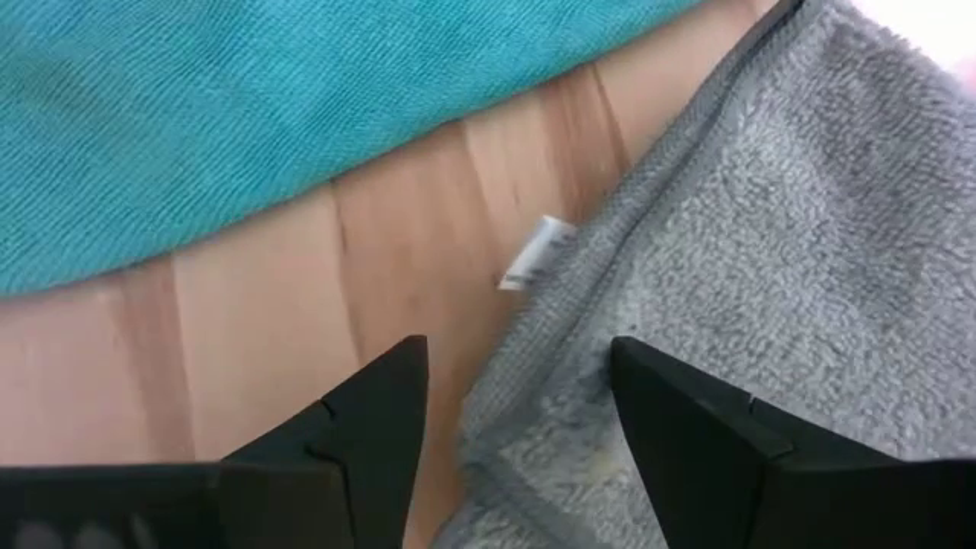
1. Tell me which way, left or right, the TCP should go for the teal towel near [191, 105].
Left, as far as I can tell.
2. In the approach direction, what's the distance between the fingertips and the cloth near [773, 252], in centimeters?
About 2.1cm, forward only.
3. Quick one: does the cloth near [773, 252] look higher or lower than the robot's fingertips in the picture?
In the picture, the cloth near [773, 252] appears higher than the robot's fingertips.
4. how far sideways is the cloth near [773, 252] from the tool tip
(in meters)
Should be 0.061m right.
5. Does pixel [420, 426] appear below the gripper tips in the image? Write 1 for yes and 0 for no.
1.
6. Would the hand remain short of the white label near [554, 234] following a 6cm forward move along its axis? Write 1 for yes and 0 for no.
0
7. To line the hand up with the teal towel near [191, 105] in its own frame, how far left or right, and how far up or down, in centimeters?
You'd move 9.0cm left and 5.1cm up.
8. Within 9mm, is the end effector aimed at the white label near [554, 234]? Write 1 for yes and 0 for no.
0
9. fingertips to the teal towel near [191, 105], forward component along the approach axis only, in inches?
Something like 1.8in.
